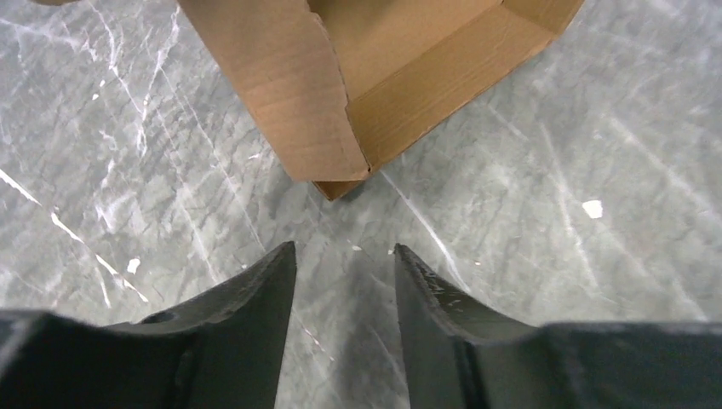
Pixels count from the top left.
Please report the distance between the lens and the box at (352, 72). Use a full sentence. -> The box at (352, 72) appears at a camera distance of 22.6 centimeters.
